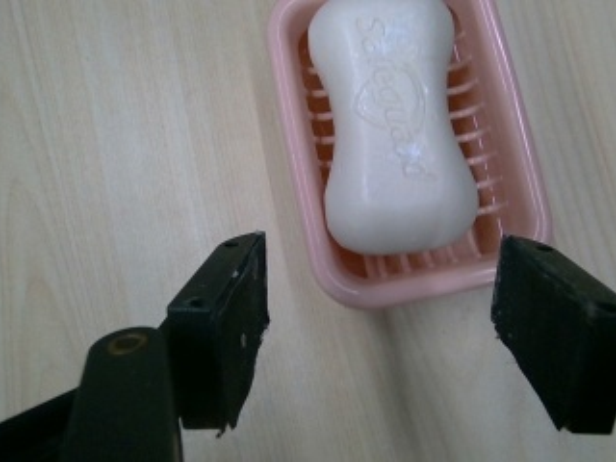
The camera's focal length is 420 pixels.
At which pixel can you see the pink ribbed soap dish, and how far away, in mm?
(514,162), 147 mm
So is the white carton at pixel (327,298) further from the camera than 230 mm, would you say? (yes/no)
I'd need a view that shows the white carton, and this one doesn't.
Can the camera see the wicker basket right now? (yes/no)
no
